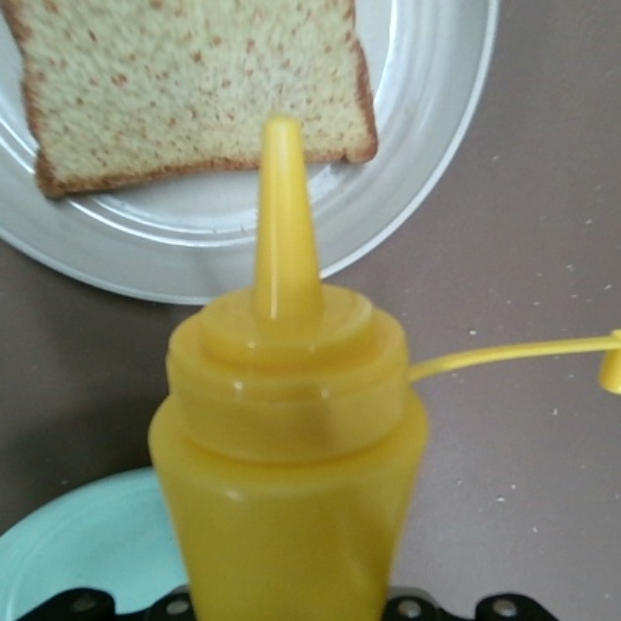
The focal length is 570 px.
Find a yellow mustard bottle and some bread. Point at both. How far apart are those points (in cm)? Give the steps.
Yellow mustard bottle: pixel (289, 428), depth ≈ 10.0 cm
Bread: pixel (145, 89), depth ≈ 18.5 cm
Offset across the image ≈ 11.5 cm
Depth offset = 18.5 − 10.0 = 8.5 cm
Distance = √(offset across the image² + depth offset²) = √(11.5² + 8.5²) = 14.3 cm
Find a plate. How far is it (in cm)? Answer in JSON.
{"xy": [164, 242], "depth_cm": 21.2}
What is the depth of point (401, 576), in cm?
31.1
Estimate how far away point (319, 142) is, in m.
0.20
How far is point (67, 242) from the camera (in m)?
0.20
